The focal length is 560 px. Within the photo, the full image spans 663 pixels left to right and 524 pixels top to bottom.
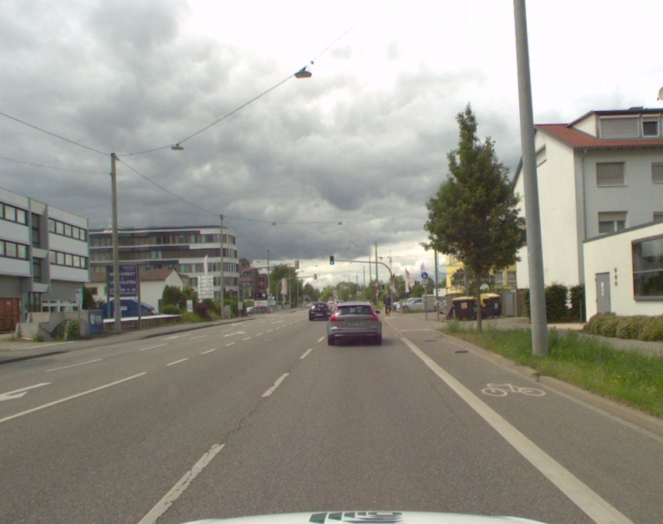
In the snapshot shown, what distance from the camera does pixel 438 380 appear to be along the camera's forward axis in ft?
33.0

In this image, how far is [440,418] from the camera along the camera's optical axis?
692 centimetres

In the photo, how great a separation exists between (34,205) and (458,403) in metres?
63.1

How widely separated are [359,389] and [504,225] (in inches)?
519

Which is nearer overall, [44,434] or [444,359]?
[44,434]

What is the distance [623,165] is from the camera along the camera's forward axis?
31036 millimetres

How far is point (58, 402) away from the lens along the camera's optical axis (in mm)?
8500

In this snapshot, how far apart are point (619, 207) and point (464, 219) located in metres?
15.2

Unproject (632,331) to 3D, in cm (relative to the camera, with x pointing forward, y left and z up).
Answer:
(1701, -932, -213)

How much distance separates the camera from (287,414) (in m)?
7.28

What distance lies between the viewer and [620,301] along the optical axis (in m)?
21.4

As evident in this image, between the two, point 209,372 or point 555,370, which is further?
point 209,372

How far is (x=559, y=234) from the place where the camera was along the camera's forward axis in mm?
33341

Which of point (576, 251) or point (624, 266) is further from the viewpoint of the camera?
point (576, 251)

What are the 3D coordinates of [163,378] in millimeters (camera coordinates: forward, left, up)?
(11057, 3263, -2266)

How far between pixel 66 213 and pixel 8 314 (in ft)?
99.2

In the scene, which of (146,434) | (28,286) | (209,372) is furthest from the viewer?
(28,286)

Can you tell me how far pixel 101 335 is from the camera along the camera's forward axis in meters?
30.3

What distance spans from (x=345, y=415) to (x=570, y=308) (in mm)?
22528

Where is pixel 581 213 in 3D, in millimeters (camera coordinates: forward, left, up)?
(30660, -13765, 2547)

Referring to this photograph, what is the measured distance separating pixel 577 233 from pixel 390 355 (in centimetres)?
2032

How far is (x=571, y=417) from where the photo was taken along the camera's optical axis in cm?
676

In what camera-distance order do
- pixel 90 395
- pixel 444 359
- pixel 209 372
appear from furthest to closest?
pixel 444 359, pixel 209 372, pixel 90 395
